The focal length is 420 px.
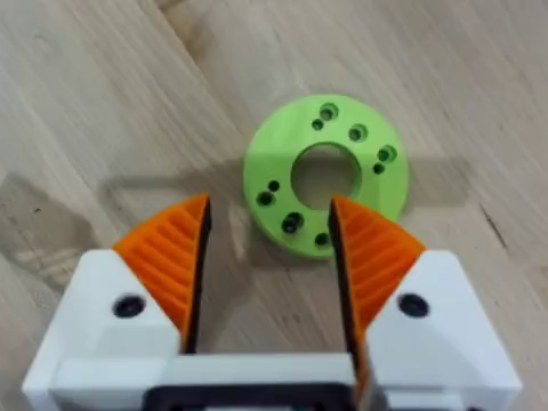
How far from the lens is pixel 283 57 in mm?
238

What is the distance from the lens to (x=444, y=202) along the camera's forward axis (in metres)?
0.246

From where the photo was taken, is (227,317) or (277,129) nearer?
(277,129)

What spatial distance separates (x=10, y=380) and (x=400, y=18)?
0.311m

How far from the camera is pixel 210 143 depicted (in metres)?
0.239

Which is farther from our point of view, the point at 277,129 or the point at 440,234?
the point at 440,234

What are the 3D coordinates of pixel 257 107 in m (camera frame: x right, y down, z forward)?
(-0.010, -0.056, 0.239)

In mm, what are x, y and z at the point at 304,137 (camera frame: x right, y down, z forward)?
(16, -36, 222)

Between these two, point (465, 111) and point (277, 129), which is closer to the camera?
point (277, 129)

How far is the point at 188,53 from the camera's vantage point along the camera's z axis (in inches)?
9.29

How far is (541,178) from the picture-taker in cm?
24.7

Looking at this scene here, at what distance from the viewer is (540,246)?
249 mm

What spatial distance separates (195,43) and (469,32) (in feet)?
0.513

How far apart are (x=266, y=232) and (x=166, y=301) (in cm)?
8.2

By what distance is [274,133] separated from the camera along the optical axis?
22.2cm

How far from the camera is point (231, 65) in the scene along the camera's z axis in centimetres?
23.7

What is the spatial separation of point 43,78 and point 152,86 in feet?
0.205

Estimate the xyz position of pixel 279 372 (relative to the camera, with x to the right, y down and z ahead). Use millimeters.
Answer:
(1, 45, 113)

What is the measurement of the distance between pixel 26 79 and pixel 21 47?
0.018 meters

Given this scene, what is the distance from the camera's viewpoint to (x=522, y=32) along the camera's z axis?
0.241 metres

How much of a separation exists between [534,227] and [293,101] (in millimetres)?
159
